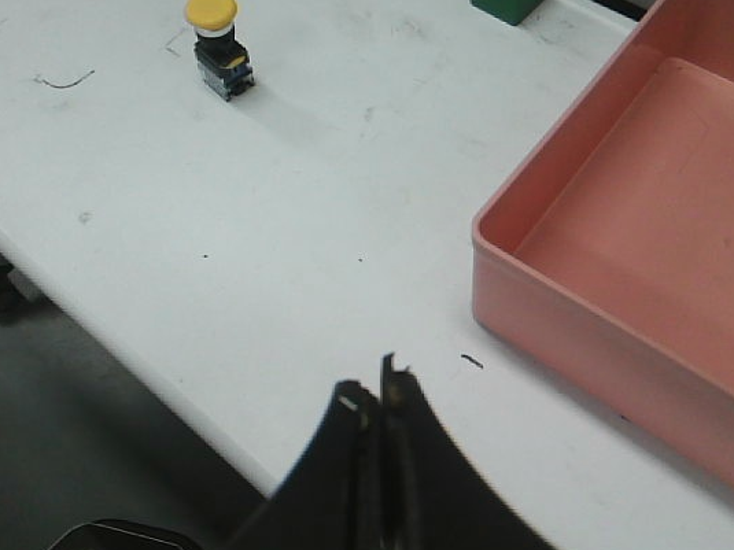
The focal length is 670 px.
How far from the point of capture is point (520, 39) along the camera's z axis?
0.562 m

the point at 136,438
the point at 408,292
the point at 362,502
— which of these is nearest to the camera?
the point at 362,502

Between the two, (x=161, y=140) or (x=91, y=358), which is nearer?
(x=161, y=140)

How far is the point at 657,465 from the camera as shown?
391mm

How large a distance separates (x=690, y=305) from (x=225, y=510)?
2.884ft

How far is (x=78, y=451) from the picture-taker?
1.163m

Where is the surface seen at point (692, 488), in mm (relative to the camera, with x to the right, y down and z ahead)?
(181, 118, 385)

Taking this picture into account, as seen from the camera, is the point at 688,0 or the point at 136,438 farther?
the point at 136,438

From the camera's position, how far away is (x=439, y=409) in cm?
41.0

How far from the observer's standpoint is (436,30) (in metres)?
0.569

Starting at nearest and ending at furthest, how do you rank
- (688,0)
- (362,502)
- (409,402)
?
(362,502) → (409,402) → (688,0)

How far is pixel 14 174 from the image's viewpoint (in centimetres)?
49.6

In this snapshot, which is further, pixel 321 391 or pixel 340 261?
pixel 340 261

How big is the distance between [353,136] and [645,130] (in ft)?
0.720

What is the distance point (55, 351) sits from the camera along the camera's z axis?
125.5cm

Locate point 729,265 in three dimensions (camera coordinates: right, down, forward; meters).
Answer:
(0.239, -0.007, 0.450)

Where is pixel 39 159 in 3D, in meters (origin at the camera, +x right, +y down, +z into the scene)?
(-0.244, -0.086, 0.503)

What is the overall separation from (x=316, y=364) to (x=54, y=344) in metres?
1.002

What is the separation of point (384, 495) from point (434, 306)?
34.7 cm

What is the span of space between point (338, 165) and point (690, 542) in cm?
32.4

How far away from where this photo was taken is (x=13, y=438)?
3.864ft

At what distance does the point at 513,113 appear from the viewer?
523mm

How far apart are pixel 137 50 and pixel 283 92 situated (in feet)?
0.440
